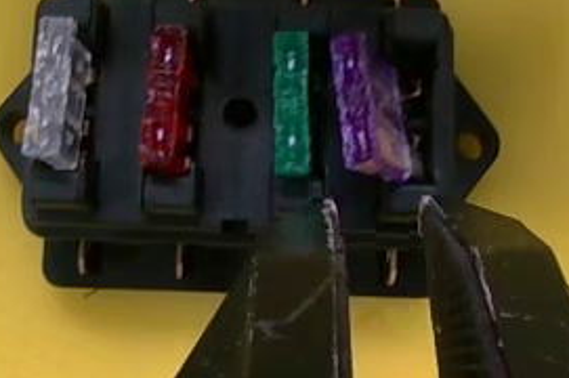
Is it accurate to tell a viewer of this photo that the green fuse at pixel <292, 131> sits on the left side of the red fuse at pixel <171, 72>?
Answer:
no
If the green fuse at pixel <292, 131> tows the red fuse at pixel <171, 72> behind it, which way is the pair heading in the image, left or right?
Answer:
right
